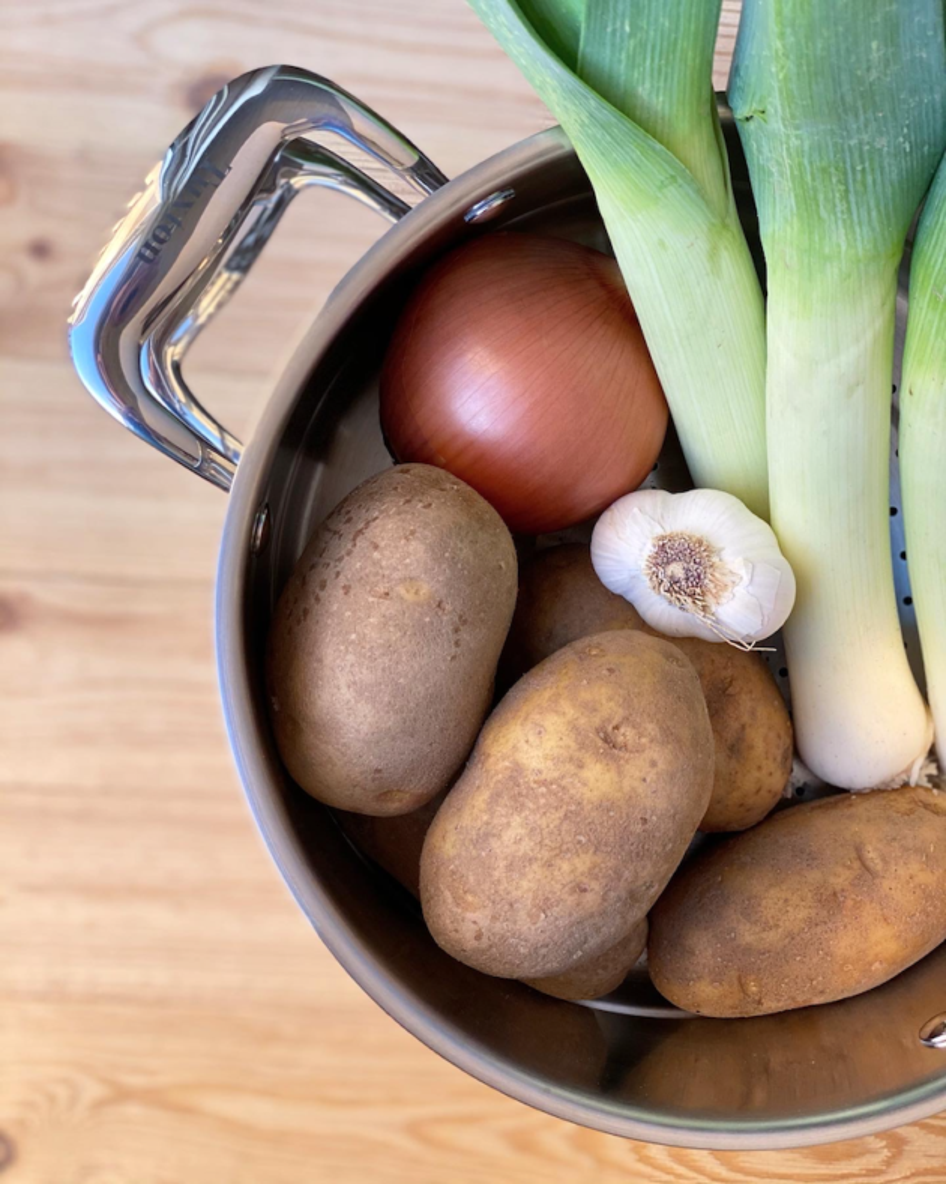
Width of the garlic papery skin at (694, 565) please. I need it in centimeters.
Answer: 6.0 cm
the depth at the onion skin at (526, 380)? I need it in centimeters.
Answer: 42.3 cm
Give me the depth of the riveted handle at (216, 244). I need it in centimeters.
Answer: 40.9 cm
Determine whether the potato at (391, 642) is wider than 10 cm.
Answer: no
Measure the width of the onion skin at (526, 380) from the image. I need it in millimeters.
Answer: 85 mm
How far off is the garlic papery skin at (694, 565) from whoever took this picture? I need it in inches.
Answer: 16.6 in
